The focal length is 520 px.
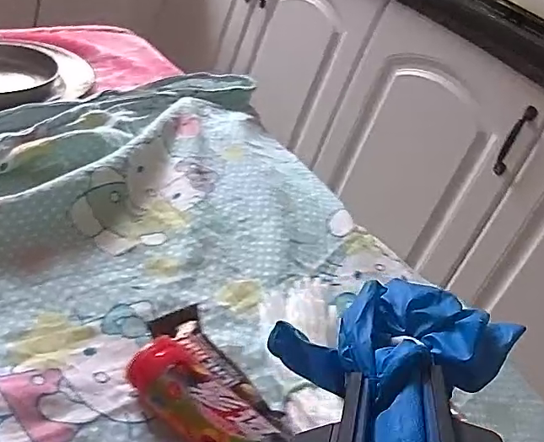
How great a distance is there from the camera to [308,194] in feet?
1.455

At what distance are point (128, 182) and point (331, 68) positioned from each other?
0.786 m

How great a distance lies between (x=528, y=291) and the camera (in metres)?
0.783

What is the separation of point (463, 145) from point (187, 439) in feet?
2.499

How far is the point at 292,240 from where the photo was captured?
1.258 feet

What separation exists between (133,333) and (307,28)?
3.191 ft

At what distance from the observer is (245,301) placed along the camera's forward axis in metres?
0.325

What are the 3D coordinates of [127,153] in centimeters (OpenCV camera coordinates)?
(-10.9, -5.0, 37.7)

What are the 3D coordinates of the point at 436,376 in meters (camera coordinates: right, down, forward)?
(0.036, 0.035, 0.108)

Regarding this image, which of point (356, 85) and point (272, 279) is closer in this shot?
point (272, 279)

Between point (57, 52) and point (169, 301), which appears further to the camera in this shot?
point (57, 52)

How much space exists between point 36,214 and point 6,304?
6.4 cm

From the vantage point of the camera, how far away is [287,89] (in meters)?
1.179

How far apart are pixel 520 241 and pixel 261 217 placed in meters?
0.569

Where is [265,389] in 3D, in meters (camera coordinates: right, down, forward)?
(-0.006, 0.090, 0.272)

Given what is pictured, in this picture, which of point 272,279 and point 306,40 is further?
point 306,40

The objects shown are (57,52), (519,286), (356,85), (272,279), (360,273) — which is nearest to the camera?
(272,279)

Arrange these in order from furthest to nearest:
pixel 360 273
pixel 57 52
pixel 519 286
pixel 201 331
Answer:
pixel 519 286 → pixel 57 52 → pixel 360 273 → pixel 201 331

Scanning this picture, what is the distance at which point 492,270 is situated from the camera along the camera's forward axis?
83.2 cm

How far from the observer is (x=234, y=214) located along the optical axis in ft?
1.295

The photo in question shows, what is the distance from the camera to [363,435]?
0.091 m

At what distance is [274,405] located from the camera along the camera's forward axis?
26.5 centimetres

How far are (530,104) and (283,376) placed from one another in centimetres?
66.7
